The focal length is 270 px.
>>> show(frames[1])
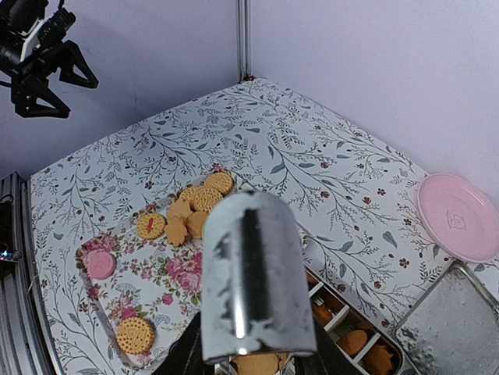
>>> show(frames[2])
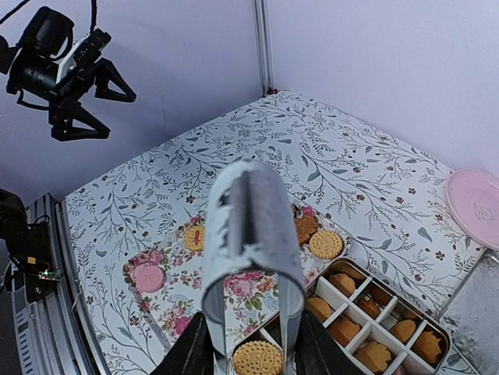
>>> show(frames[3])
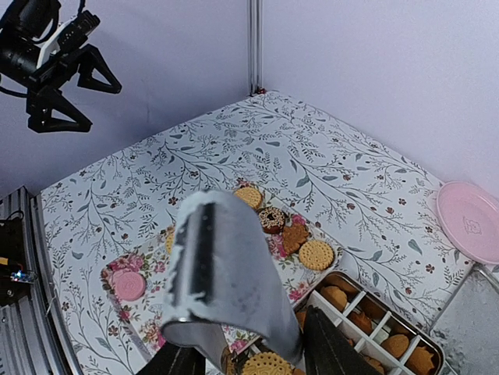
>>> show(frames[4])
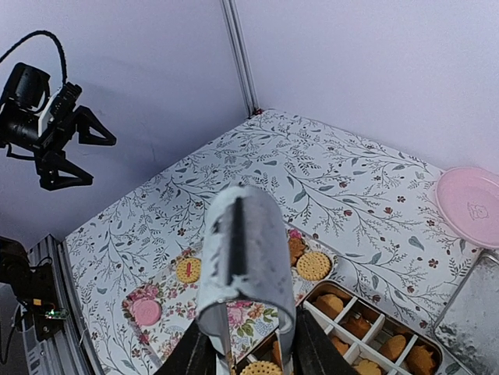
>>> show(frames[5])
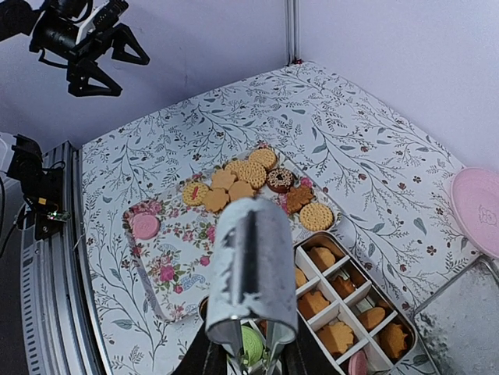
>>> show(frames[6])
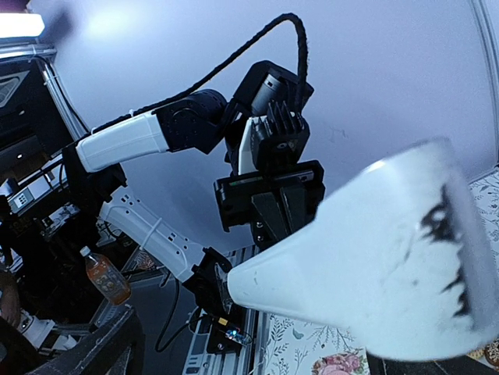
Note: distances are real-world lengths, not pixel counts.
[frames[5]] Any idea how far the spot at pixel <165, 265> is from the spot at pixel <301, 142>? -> about 12.9 inches
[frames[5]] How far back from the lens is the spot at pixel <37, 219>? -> about 16.5 inches
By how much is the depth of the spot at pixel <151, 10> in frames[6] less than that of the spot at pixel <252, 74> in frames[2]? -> 12.9 inches
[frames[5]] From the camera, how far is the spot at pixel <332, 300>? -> about 10.4 inches
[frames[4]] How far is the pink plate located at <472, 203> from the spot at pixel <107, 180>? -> about 32.9 inches
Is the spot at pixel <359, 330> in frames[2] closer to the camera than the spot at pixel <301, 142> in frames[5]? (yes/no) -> yes
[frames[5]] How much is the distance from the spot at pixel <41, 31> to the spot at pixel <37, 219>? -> about 14.0 inches
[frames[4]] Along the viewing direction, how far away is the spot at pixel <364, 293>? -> about 12.7 inches
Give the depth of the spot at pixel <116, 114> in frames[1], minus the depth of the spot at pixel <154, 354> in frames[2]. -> 13.6 inches
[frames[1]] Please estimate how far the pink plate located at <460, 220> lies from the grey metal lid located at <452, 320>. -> about 7.7 inches
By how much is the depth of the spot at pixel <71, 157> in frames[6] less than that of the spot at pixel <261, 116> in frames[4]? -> 17.0 inches
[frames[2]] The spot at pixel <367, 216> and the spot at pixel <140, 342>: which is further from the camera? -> the spot at pixel <367, 216>
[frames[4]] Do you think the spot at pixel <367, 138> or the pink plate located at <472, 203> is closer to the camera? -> the pink plate located at <472, 203>
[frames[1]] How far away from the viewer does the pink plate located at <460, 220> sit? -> about 14.7 inches
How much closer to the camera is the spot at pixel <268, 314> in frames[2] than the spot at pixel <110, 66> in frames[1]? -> 9.0 inches
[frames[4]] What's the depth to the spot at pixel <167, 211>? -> about 21.3 inches
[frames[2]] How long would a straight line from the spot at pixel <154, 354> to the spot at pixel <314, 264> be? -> about 9.8 inches
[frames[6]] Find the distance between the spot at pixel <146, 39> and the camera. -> about 19.4 inches
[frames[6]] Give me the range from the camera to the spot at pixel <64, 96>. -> about 21.9 inches
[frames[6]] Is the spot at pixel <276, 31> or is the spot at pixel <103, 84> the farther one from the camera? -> the spot at pixel <103, 84>
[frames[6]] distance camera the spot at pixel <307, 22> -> about 17.7 inches
